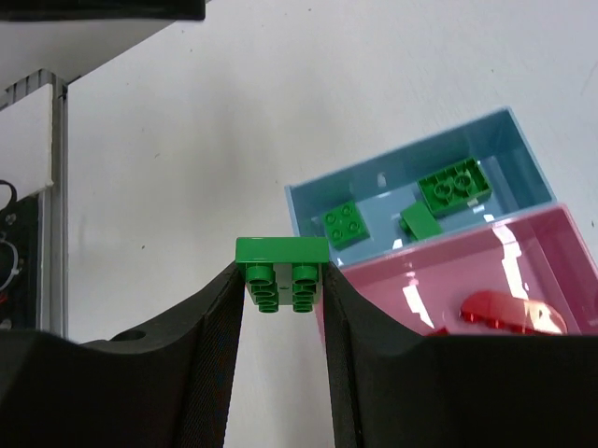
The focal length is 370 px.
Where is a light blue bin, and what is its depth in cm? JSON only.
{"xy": [380, 182], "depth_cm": 30.9}
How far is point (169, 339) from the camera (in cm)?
7.3
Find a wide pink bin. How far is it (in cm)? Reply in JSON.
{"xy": [530, 256], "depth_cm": 27.5}
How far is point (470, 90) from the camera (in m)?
0.332
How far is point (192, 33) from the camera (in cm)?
49.8
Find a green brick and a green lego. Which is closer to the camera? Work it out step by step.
Green brick: pixel (346, 228), depth ≈ 31.5 cm
Green lego: pixel (281, 268), depth ≈ 12.7 cm
Comparison: 12.7 < 31.5
Answer: green lego
